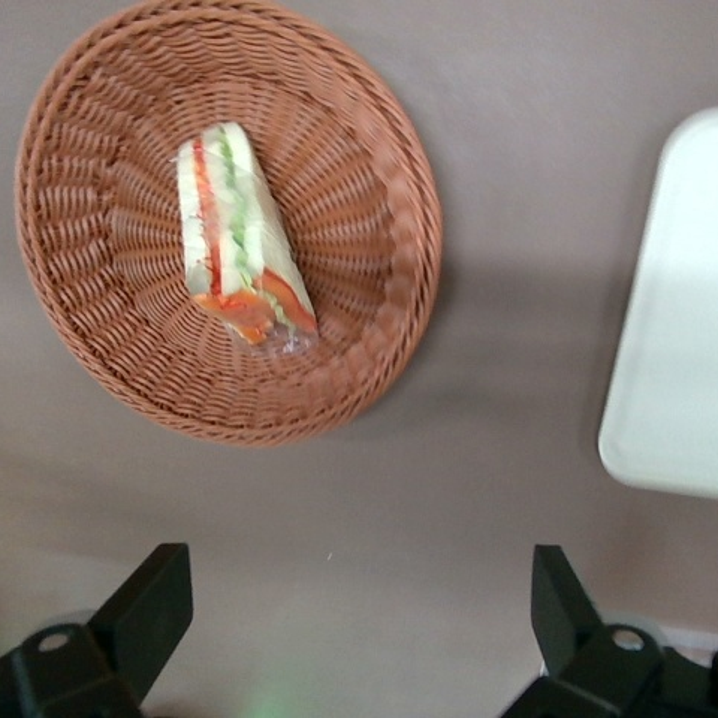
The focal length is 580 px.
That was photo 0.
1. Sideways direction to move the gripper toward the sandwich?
Left.
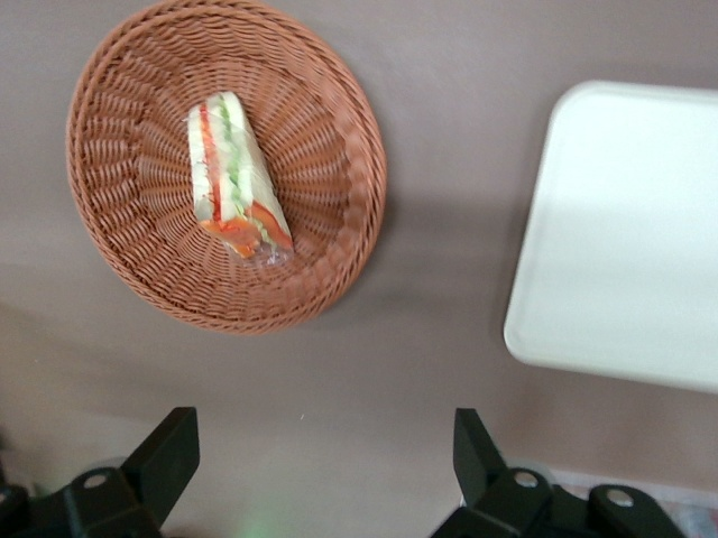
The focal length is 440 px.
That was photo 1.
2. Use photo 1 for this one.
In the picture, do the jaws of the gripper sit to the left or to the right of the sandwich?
Right.
